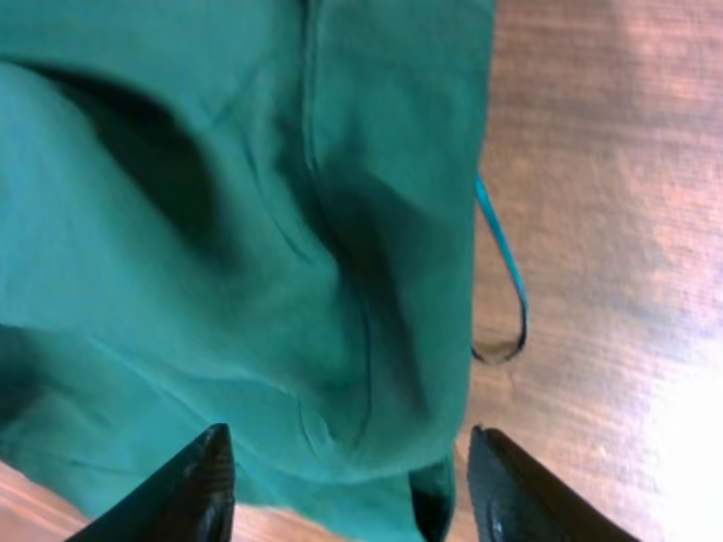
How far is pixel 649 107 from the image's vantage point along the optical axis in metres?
0.141

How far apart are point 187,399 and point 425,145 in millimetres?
156

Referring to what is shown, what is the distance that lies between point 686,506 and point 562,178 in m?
0.139

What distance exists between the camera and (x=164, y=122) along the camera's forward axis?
7.34 inches

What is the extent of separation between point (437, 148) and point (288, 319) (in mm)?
82

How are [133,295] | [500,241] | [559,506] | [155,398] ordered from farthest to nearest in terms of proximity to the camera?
[155,398]
[133,295]
[500,241]
[559,506]

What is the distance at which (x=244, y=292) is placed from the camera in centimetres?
18.3

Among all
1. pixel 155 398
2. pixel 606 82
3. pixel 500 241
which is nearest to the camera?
pixel 606 82

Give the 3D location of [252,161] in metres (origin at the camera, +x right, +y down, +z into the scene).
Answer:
(-0.039, -0.039, 0.175)

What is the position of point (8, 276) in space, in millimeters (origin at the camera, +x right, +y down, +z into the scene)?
(-168, 3, 231)

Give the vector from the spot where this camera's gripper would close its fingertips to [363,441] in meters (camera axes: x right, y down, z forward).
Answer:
(0.001, 0.029, 0.087)

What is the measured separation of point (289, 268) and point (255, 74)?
0.068 meters

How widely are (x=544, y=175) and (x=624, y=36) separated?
44 millimetres

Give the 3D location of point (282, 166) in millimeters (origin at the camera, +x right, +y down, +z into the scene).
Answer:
(-28, -37, 171)

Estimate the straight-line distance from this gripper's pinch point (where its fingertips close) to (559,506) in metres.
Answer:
0.041

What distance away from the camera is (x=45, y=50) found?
19.5 centimetres

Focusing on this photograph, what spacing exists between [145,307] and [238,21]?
112mm

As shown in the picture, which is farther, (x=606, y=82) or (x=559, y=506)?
(x=606, y=82)

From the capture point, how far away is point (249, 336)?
185 mm

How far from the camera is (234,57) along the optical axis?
6.59 inches

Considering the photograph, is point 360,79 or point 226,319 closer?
point 360,79

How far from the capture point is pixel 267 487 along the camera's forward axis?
0.236 meters

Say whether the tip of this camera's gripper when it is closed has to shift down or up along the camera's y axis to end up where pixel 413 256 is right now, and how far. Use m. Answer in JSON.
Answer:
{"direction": "up", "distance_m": 0.039}

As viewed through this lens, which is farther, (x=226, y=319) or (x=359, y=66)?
(x=226, y=319)

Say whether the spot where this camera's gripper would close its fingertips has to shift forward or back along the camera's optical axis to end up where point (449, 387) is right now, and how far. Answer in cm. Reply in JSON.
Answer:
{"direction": "forward", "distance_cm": 7.5}

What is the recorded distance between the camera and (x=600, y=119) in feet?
0.480

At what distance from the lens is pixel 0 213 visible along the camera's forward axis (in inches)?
8.66
